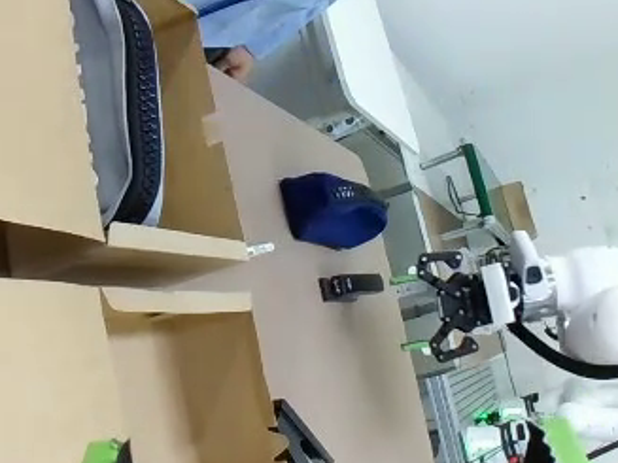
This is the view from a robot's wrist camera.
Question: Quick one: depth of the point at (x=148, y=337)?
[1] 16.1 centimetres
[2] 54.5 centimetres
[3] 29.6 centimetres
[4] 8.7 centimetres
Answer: 2

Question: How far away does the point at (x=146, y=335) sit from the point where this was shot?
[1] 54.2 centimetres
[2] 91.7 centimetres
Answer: 1

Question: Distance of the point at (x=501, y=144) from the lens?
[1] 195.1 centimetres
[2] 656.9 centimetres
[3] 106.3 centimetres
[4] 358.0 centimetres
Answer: 4

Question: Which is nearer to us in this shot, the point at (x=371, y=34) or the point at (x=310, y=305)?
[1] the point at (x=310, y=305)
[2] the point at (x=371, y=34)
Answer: 1

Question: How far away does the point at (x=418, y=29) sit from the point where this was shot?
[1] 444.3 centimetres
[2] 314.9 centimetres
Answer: 2

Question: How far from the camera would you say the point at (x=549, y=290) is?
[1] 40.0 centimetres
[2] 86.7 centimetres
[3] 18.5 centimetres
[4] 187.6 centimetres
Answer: 2

